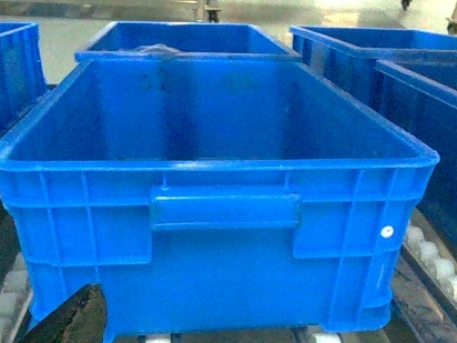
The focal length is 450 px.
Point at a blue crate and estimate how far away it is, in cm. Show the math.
Location: (230, 194)
Edge pixels: (4, 204), (425, 185)
Size in the image = √((425 − 4)² + (204 − 185)²) = 421 px
Actual size ≈ 30.3 cm
Distance = focal length × actual size / size in the image = 450 × 30.3 / 421 = 32.4 cm
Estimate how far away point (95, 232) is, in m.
0.317
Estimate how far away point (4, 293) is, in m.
0.447
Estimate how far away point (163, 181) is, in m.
0.299
